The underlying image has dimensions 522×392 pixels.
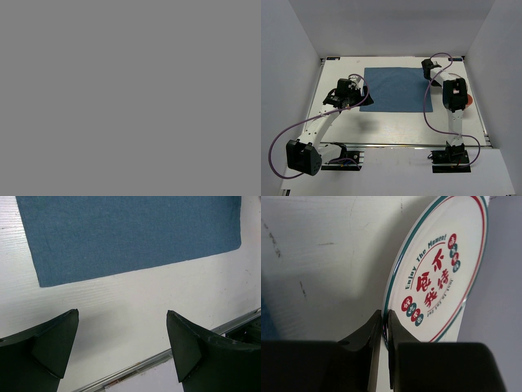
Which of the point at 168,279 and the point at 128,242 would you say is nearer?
the point at 128,242

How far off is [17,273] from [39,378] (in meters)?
0.198

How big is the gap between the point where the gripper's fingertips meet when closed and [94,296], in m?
0.148

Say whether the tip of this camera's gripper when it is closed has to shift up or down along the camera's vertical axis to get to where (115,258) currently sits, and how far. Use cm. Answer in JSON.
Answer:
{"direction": "up", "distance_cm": 8.3}

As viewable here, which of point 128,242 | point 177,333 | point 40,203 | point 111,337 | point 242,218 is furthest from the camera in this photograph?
point 242,218

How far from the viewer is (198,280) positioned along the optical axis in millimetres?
390

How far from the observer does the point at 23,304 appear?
0.242 meters

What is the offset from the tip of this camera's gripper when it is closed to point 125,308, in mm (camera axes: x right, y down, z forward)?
(1, 9, 169)

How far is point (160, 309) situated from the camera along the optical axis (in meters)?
0.357

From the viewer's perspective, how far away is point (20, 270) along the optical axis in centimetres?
23.1

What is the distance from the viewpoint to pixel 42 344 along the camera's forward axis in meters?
0.089

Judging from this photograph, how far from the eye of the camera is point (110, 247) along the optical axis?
0.918ft

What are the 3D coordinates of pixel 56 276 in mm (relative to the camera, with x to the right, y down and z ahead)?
(-112, -30, 253)

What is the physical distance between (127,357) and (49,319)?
17.9cm

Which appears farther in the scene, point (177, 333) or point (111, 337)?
point (111, 337)

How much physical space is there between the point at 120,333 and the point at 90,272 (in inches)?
5.40

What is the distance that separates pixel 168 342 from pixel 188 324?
30.6 cm

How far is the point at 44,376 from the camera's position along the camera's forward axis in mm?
92

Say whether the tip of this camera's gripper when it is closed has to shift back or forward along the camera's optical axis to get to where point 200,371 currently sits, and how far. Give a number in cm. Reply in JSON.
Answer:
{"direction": "back", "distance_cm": 7.0}

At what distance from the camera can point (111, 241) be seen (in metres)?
0.278

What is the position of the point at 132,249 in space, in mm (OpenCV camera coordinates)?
(9, -85, 298)

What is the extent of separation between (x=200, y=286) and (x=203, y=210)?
172 mm

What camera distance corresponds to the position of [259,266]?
49.1 cm

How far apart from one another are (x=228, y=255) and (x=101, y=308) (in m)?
0.364

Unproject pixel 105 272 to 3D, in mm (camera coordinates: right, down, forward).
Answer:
(-38, -42, 285)

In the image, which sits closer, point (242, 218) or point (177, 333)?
point (177, 333)

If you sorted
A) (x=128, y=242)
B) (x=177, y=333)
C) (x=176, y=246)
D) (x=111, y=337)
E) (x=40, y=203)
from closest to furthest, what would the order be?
(x=177, y=333), (x=40, y=203), (x=128, y=242), (x=111, y=337), (x=176, y=246)
